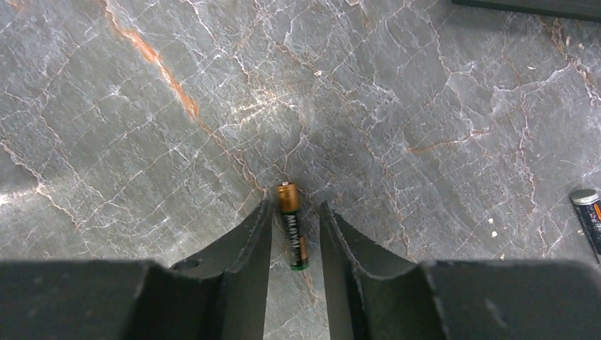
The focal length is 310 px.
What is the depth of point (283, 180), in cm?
15.3
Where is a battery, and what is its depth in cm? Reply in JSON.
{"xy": [286, 189], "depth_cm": 14.8}
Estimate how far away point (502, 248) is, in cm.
15.7
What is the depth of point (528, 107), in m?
0.152
